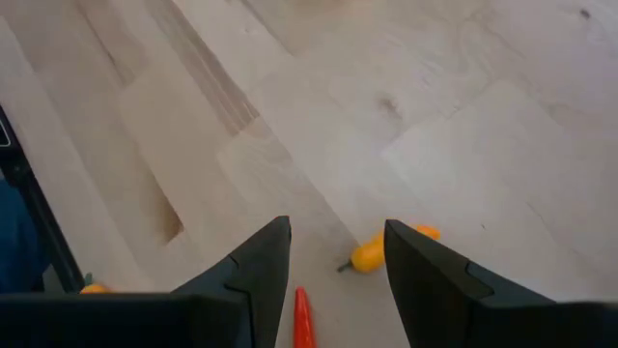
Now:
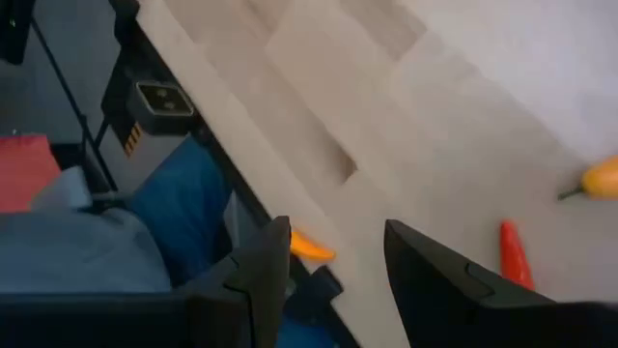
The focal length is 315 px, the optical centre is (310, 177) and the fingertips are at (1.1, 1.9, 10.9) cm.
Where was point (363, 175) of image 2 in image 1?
[186, 238]
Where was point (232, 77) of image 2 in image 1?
[72, 119]
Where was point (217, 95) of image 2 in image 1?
[50, 133]
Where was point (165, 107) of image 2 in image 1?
out of view
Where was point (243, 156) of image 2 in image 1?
[65, 205]
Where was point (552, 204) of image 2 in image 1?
[334, 276]
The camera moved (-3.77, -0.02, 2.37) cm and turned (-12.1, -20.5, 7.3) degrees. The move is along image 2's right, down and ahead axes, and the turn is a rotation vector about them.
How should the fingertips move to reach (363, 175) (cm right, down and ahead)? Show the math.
Match in image 1: (186, 238)
Lens distortion: small
Corrected for the turn = (186, 238) rotated by (12.1, 20.5, -7.3) degrees = (310, 175)
Shift in x = 310 - 363 = -53 px
Pixels from centre = 310 - 310 = 0 px
Depth = (focal length * move right - pixels from centre * move ahead) / shift = (315 * (-3.77) - 0 * 2.37) / (-53) = (-1187.55 - 0) / (-53) = -1187.55 / (-53) = 22.4 cm
Right of the camera = (x - centre x) * depth / focal length = (363 - 310) * 22.4 / 315 = 3.8 cm
Down from the camera = (y - centre y) * depth / focal length = (175 - 177) * 22.4 / 315 = -0.1 cm
From the fingertips = (right, down, depth) - fingertips = (3.8, -0.1, 22.4) - (1.1, 1.9, 10.9) = (2.7, -2.0, 11.5) cm
Between the fingers? no
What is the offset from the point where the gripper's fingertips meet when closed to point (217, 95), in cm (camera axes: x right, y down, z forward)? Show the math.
Match in image 1: (50, 133)
Lens distortion: small, but there's too little parallax to triangulate reliably
Estimated depth ≈ 29.7 cm
Right of the camera = (x - centre x) * depth / focal length = (217 - 310) * 29.7 / 315 = -8.8 cm
Down from the camera = (y - centre y) * depth / focal length = (95 - 177) * 29.7 / 315 = -7.7 cm
From the fingertips = (right, down, depth) - fingertips = (-8.8, -7.7, 29.7) - (1.1, 1.9, 10.9) = (-9.9, -9.6, 18.8) cm
Between the fingers? no
